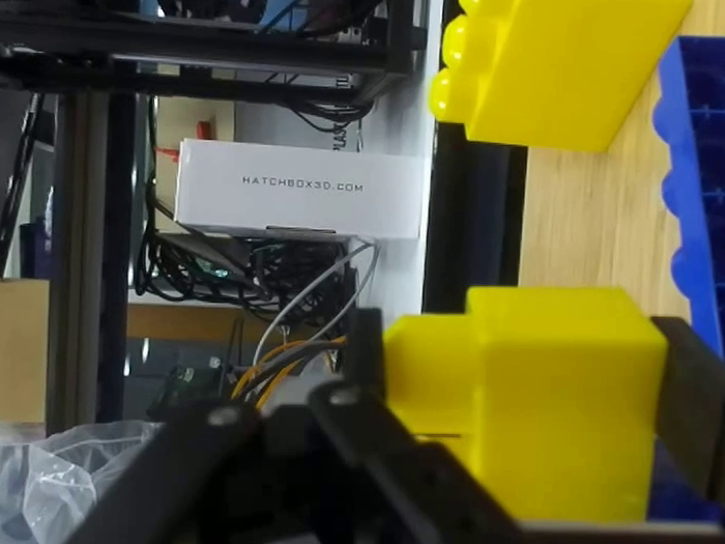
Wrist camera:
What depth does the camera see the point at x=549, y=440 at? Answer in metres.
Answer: 0.156 m
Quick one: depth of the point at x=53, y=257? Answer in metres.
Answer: 1.200 m
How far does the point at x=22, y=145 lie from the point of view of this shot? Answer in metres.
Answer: 1.240 m
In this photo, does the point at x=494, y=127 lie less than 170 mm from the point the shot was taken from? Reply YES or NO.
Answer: NO
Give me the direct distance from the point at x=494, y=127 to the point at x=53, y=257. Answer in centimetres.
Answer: 97.8 cm
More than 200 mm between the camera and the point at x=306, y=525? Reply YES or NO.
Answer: NO
